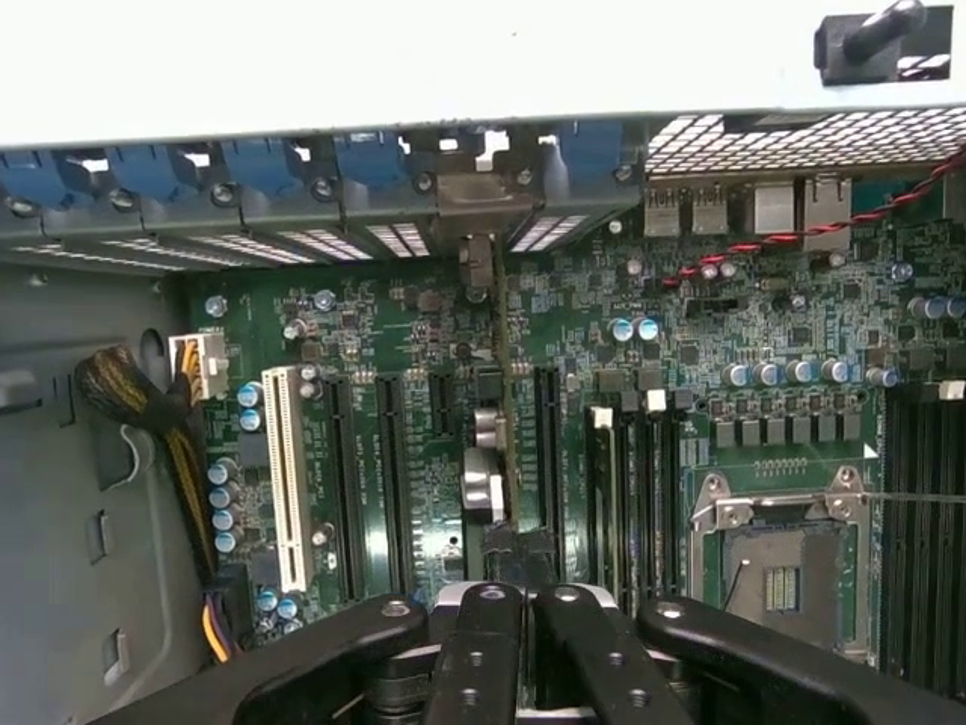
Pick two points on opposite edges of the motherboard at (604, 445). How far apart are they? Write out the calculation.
Actual size ≈ 27.6 cm
Edge pixels: (209, 464), (894, 432)
Size in the image = √((894 - 209)² + (464 - 432)²) = 686 px
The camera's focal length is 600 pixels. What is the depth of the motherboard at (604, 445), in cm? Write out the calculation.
Depth = focal length · actual size / size in the image = 600 · 27.6 / 686 = 24.1 cm
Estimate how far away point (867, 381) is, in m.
0.24
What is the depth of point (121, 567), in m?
0.19
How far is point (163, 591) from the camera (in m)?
0.21
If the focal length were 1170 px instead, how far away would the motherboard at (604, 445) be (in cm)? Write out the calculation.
Depth = focal length · actual size / size in the image = 1170 · 27.6 / 686 = 47.1 cm
